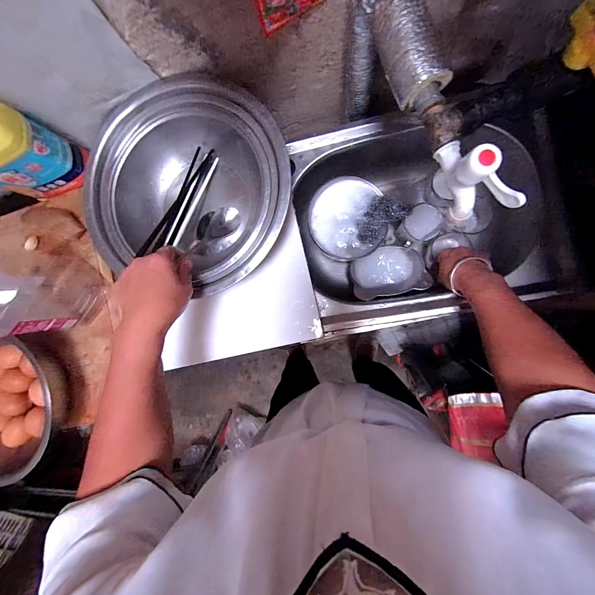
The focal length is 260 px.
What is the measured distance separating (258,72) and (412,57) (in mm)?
250

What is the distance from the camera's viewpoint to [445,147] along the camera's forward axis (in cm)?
27.5

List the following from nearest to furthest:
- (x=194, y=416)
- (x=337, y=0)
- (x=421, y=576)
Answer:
1. (x=421, y=576)
2. (x=337, y=0)
3. (x=194, y=416)

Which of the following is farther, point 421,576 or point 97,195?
point 97,195

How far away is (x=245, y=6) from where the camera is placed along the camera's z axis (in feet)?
1.021

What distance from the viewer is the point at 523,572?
0.151 metres

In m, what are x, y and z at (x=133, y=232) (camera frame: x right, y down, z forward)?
(-0.271, -0.107, 0.432)

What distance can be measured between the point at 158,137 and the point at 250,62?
0.184 m

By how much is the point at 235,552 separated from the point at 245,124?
0.472m

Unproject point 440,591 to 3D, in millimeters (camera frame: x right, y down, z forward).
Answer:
(78, 161, 143)

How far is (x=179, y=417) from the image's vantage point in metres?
1.354

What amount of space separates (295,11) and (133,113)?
0.273m

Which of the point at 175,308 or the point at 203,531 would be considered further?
the point at 175,308

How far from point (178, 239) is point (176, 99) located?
21.8cm

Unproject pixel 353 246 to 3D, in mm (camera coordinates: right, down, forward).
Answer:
(107, -99, 505)

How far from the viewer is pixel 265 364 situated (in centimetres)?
127.3

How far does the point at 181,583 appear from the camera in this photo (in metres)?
0.154

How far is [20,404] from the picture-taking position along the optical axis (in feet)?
1.574

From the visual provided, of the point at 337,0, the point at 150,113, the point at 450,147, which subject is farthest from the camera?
the point at 150,113

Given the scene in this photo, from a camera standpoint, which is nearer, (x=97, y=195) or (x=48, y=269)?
(x=97, y=195)

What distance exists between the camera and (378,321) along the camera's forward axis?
0.456m

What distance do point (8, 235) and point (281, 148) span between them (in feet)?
1.851

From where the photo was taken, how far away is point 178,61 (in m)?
0.367
